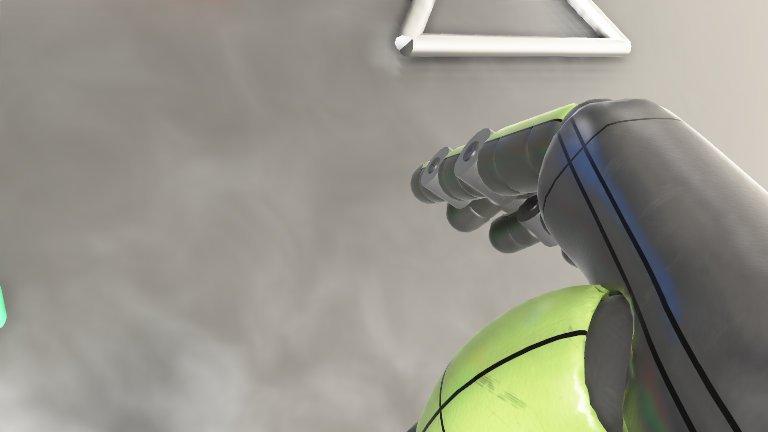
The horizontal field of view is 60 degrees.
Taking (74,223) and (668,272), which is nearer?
(668,272)

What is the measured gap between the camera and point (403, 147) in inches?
17.13

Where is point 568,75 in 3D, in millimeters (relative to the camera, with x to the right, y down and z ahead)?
(156, -119, 564)

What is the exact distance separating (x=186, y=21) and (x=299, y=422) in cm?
22.8

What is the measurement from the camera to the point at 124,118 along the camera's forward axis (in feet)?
1.11

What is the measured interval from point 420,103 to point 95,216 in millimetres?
228

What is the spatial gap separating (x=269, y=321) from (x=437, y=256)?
4.87 inches

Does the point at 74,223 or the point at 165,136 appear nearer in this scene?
the point at 74,223

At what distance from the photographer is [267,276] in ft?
1.16

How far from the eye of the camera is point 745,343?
0.07 m

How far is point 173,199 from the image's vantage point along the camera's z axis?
338 millimetres

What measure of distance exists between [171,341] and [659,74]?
0.54 meters

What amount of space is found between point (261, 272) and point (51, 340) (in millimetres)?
104

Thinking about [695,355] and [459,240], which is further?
[459,240]

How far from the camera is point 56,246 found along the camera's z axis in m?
0.30

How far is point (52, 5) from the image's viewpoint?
0.34 meters

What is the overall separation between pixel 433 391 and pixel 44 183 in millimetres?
255

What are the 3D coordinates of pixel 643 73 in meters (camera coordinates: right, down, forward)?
(0.246, -0.135, 0.633)

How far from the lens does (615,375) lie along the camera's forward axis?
91 mm

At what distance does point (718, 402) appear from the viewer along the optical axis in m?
0.07

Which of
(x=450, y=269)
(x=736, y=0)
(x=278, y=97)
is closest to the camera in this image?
(x=278, y=97)

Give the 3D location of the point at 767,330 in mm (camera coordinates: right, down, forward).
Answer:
(43, 13, 75)

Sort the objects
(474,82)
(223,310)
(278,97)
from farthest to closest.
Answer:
(474,82), (278,97), (223,310)
